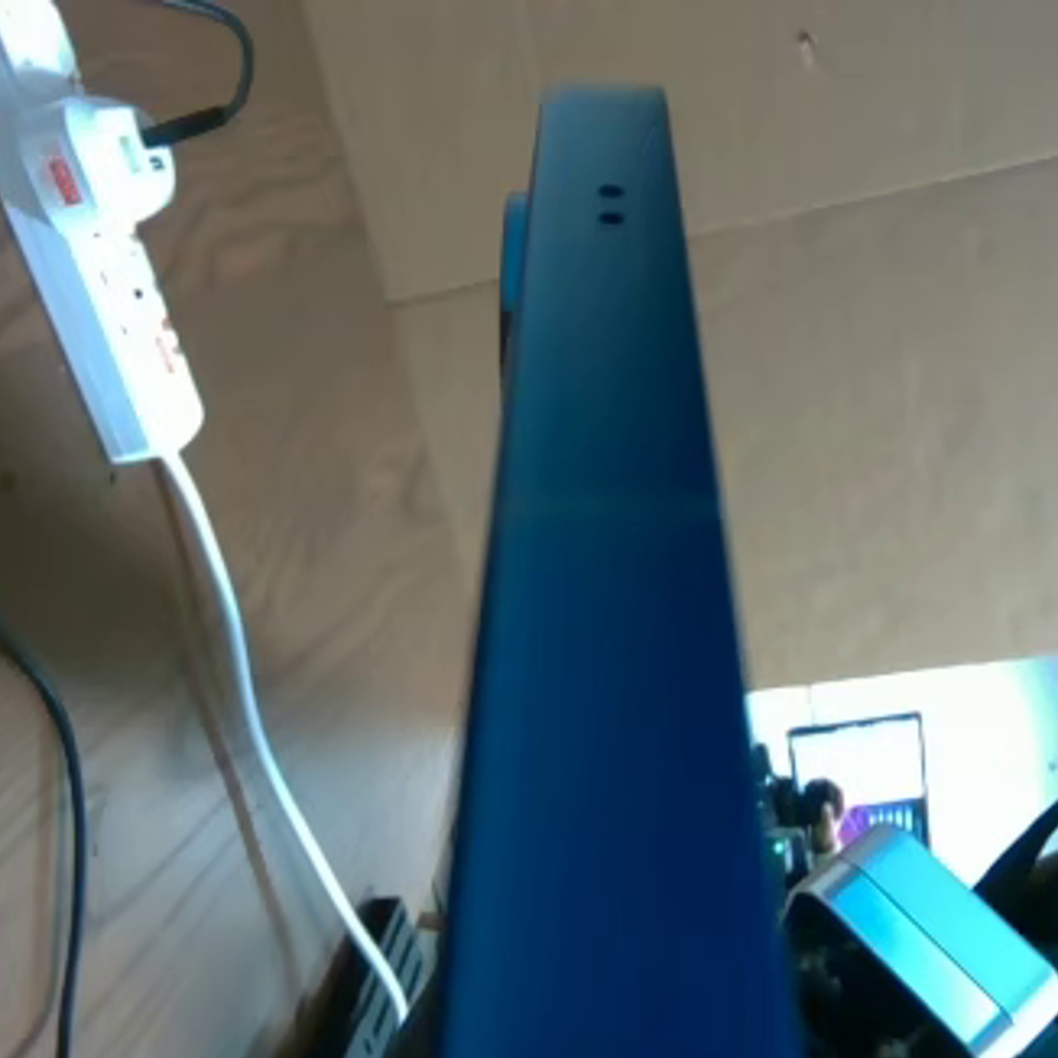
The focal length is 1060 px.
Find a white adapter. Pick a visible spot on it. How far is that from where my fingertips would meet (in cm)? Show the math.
Where the fingertips would meet: pixel (575, 957), depth ≈ 9.5 cm
White adapter: pixel (82, 180), depth ≈ 41.4 cm
Ahead = object depth − fingertip depth = 41.4 − 9.5 = 31.9 cm
Right of the fingertips ≈ -19.8 cm
Down from the fingertips ≈ -19.4 cm
Total distance = √(ahead² + right² + down²) = √(31.9² + (-19.8)² + (-19.4)²) = 42.3 cm
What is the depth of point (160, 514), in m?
0.517
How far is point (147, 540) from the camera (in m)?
0.505
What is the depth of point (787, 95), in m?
0.749
